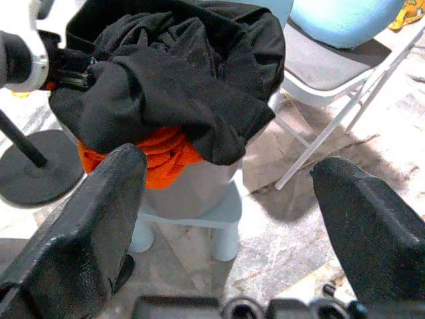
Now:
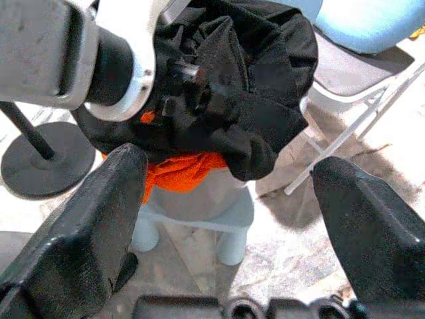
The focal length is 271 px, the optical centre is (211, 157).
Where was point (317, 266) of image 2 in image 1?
[310, 258]
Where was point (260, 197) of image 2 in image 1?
[252, 193]
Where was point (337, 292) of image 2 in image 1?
[329, 281]
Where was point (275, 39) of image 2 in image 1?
[242, 38]
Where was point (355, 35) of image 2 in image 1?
[332, 31]
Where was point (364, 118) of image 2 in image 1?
[347, 111]
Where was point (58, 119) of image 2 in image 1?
[49, 128]
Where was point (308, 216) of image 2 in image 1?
[299, 210]
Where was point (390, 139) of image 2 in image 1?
[378, 130]
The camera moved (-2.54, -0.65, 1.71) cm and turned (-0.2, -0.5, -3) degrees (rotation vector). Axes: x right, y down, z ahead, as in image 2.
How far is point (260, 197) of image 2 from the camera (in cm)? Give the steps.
In image 1: (252, 193)
Lens distortion: small
Corrected for the turn = (252, 193) rotated by (0.2, 0.5, 3) degrees = (252, 194)
Parallax in x = 252 - 260 = -8 px, too small to triangulate
Depth by eye ≈ 91.0 cm
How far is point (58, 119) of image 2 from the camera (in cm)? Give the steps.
In image 1: (49, 128)
Lens distortion: small
Corrected for the turn = (49, 128) rotated by (0.2, 0.5, 3) degrees = (54, 119)
Parallax in x = 54 - 58 = -4 px, too small to triangulate
Depth by eye ≈ 101.6 cm
